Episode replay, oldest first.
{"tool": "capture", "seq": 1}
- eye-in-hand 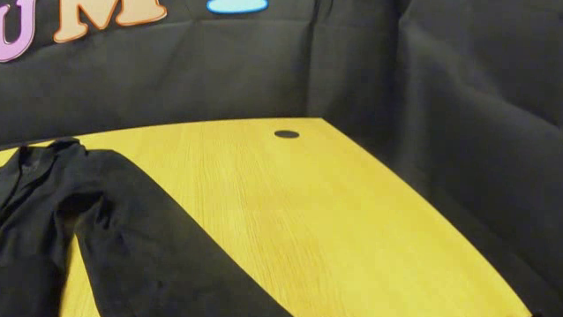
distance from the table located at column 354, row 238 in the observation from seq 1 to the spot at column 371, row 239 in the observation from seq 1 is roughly 2.2 cm
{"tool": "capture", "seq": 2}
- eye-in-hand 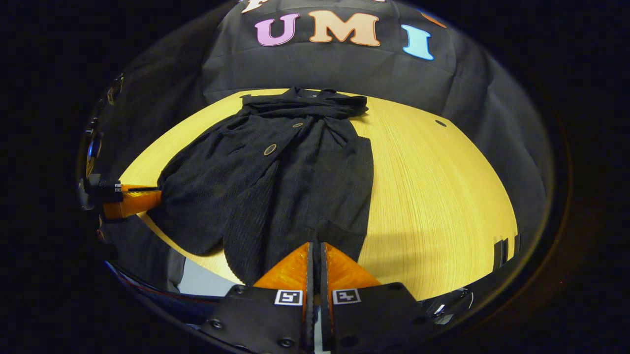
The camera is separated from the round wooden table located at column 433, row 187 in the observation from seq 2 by 21.3 cm.
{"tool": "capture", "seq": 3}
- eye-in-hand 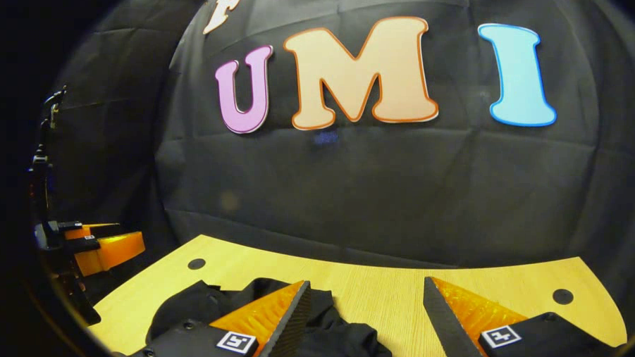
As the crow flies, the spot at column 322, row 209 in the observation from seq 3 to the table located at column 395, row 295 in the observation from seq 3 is 34.7 cm.
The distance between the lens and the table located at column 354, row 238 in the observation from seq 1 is 30.8 cm.
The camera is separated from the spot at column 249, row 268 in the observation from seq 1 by 25.2 cm.
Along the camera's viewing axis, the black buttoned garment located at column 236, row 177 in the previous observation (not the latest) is 21.3 cm out.
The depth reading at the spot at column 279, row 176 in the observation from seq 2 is 21.2 cm.
